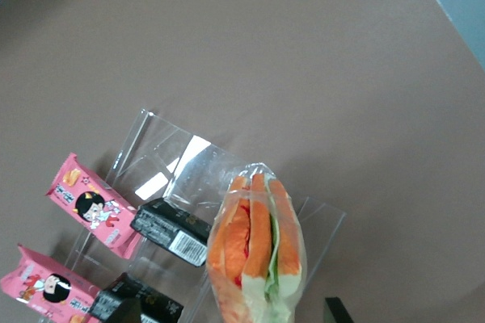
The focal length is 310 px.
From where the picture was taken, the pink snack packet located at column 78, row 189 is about 33.9 cm away.
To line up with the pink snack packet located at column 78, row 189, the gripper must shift left.
